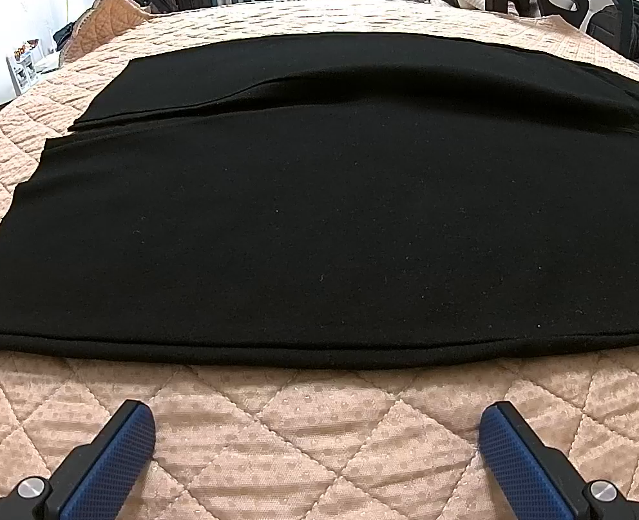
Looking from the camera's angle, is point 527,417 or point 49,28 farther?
point 49,28

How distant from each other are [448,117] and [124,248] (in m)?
0.196

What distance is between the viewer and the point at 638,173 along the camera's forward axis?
7.92 inches

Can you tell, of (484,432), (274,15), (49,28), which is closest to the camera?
(484,432)

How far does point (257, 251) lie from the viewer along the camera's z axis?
6.01 inches

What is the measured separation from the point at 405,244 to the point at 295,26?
364mm

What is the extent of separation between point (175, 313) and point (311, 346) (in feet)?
0.164

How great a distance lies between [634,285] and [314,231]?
148 millimetres

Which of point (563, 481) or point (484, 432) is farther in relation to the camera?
point (484, 432)

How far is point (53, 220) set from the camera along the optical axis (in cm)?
17.2

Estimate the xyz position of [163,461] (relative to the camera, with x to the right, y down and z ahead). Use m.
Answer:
(-0.045, 0.057, 0.097)

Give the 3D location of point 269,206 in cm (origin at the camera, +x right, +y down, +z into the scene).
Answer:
(-2.2, -2.3, 17.1)

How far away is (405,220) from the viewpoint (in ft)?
0.537

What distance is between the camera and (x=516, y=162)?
0.197 metres

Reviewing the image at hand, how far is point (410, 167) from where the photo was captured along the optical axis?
0.624 ft

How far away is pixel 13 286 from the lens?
0.142 metres

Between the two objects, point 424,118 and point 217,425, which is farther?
point 424,118

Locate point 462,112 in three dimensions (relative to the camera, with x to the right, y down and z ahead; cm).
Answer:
(9.2, -9.7, 23.4)

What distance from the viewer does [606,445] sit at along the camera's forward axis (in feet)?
0.322

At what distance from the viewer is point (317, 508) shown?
89 mm

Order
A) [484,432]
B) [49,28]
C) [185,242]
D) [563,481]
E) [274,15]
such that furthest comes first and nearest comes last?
[49,28]
[274,15]
[185,242]
[484,432]
[563,481]

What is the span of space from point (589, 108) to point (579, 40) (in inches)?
17.73

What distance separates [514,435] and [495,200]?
118 mm
